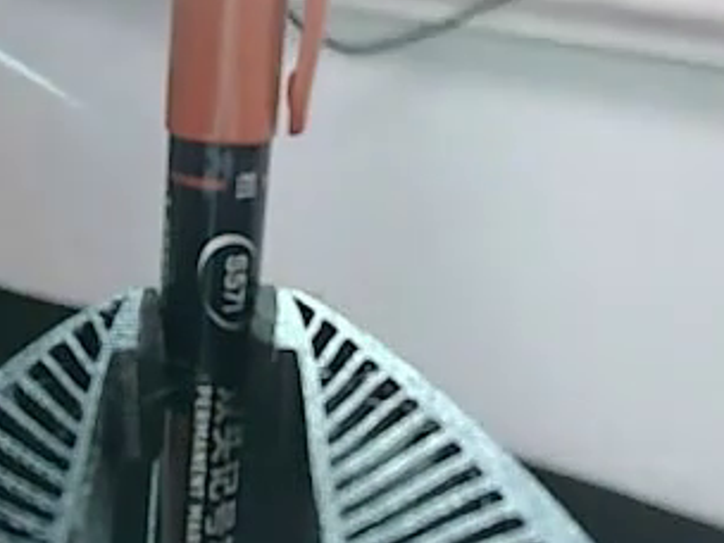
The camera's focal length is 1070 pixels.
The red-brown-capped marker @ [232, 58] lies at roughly 12.1 cm from the camera.
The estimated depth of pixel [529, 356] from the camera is 51.7 cm.
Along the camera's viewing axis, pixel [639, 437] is 51.6 cm out.
